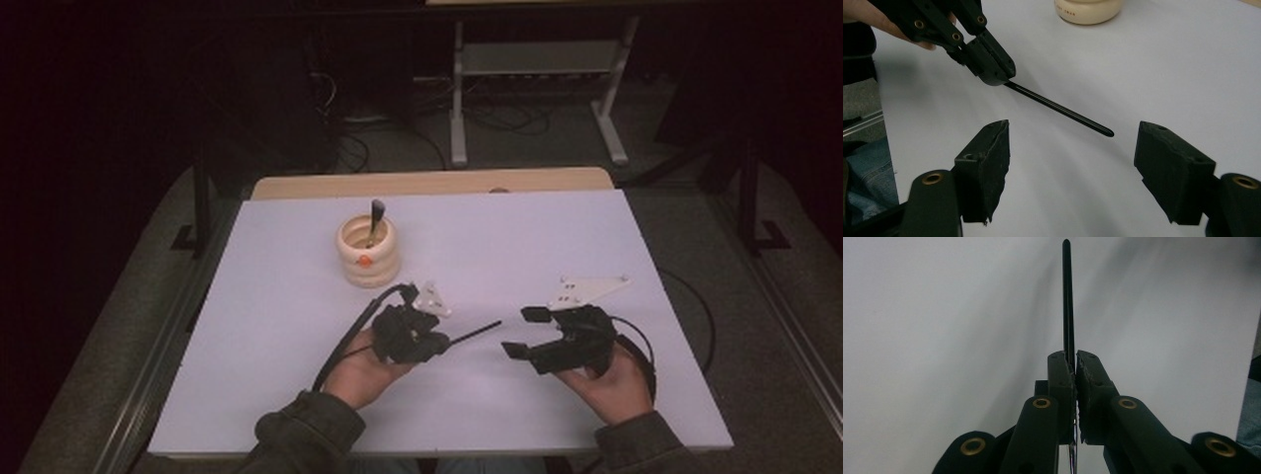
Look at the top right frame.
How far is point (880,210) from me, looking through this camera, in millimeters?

roughly 266 mm

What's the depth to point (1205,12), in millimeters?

roughly 307 mm

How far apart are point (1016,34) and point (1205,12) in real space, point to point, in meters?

roughly 0.275 m

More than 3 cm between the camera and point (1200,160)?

yes

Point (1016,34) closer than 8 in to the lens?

no

